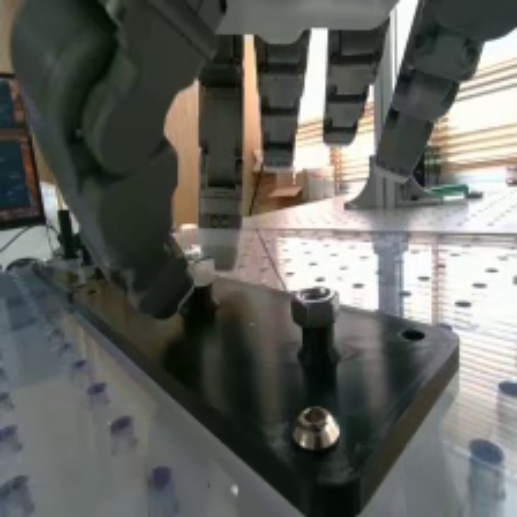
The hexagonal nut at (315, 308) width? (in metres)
0.013 metres
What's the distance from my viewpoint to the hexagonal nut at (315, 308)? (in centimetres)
8.6 centimetres
